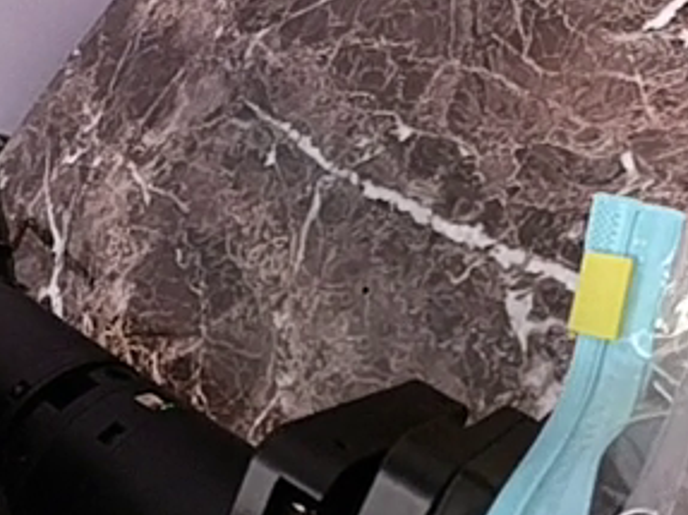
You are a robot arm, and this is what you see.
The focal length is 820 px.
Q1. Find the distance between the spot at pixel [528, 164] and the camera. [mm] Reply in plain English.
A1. From where the picture was taken, the spot at pixel [528, 164] is about 257 millimetres away.

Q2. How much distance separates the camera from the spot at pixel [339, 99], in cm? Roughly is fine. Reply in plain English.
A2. Relative to the camera, the spot at pixel [339, 99] sits at a depth of 34 centimetres.

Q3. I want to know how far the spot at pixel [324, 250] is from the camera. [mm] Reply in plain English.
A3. The z-distance from the camera to the spot at pixel [324, 250] is 301 millimetres.

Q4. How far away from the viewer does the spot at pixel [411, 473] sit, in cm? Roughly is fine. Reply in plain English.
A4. The spot at pixel [411, 473] sits 11 centimetres from the camera.

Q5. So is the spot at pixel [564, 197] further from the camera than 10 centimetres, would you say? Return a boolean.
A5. True

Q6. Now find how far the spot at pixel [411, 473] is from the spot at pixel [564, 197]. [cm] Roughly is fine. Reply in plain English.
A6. Measured in 3D, the distance from the spot at pixel [564, 197] to the spot at pixel [411, 473] is 15 centimetres.

